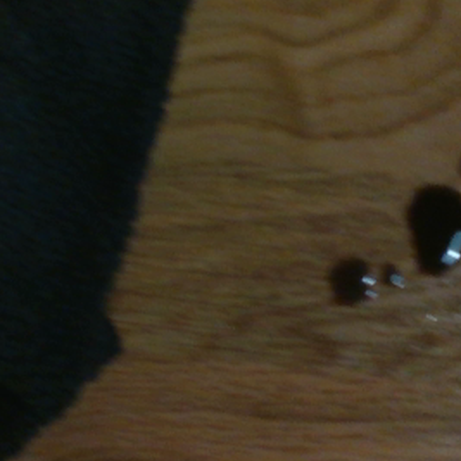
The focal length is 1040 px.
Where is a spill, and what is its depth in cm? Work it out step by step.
Location: (441, 225)
Edge pixels: (432, 185), (449, 267)
Size in pixels = √((449 − 432)² + (267 − 185)²) = 84 px
Real size ≈ 2.0 cm
Distance = focal length × real size / size in pixels = 1040 × 2.0 / 84 = 24.8 cm
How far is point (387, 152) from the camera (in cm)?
26.1
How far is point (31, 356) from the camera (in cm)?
23.0
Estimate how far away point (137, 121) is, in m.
0.243
